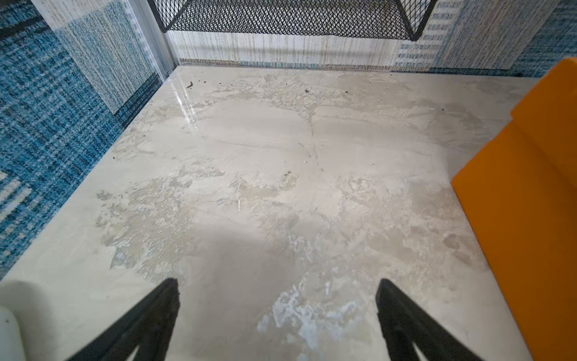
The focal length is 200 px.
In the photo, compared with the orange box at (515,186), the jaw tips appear lower.
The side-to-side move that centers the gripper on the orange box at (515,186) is 16.6 cm to the right.
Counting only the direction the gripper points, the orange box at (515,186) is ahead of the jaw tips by 6.0 cm.
